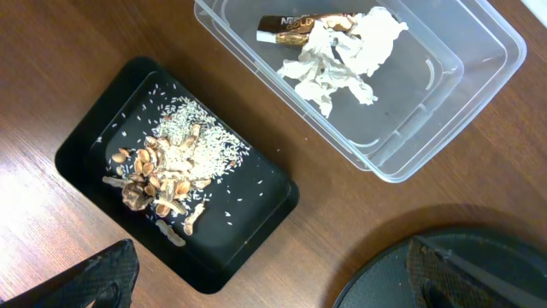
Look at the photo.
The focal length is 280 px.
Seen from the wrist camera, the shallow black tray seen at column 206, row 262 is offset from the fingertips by 9.5 cm left.
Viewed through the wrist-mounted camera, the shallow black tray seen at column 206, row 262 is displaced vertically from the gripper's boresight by 23.0 cm down.
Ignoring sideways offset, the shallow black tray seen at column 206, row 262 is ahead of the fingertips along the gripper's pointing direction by 20.9 cm.
